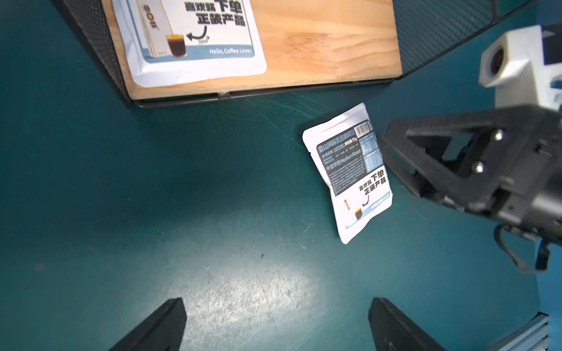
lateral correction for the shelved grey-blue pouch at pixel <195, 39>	left
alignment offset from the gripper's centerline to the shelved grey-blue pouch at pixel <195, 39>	0.061 m left and 0.111 m up
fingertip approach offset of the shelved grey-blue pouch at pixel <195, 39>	0.109 m
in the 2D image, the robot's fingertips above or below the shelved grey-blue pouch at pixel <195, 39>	below
